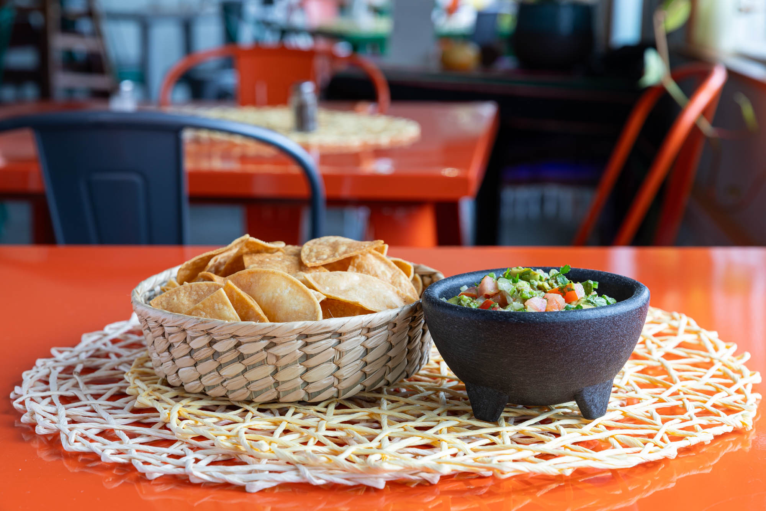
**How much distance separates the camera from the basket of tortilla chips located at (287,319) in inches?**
33.7 inches

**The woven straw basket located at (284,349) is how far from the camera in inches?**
32.4 inches

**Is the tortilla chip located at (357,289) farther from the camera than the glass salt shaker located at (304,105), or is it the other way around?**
the glass salt shaker

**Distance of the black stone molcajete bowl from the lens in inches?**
31.1 inches

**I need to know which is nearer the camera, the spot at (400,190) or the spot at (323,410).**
the spot at (323,410)

